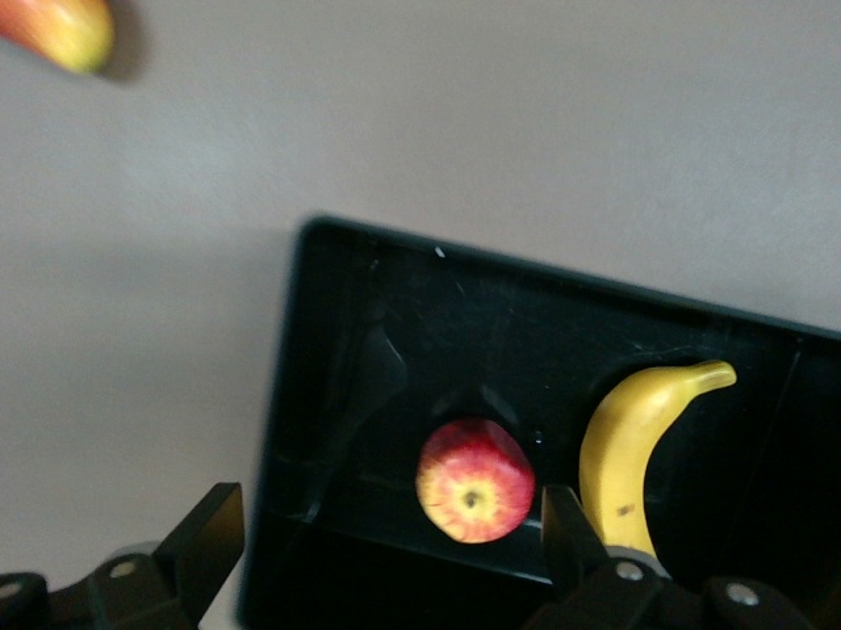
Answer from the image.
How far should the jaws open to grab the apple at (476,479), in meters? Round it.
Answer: around 0.07 meters
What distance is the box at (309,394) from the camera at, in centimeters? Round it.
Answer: around 31 centimeters
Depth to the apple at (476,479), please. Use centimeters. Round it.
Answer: around 29 centimeters
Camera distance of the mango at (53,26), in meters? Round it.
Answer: around 0.29 meters
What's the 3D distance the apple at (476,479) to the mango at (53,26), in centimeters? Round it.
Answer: around 36 centimeters
